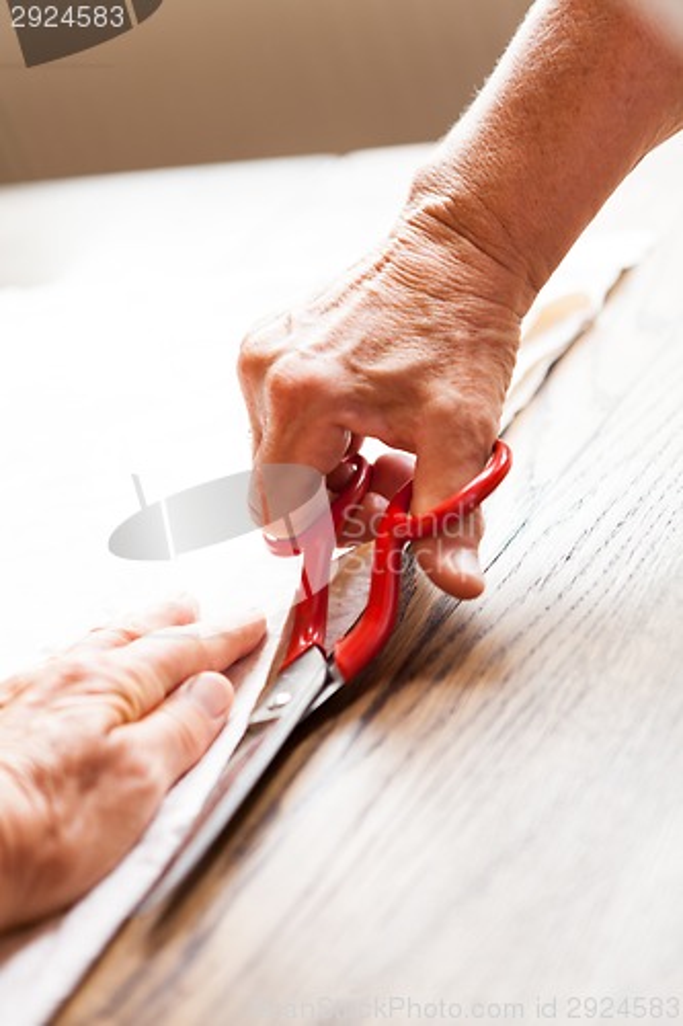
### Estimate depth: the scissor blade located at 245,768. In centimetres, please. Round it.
57 centimetres

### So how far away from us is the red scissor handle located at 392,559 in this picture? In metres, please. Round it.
0.65 metres

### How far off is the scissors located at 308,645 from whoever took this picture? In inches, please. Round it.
25 inches

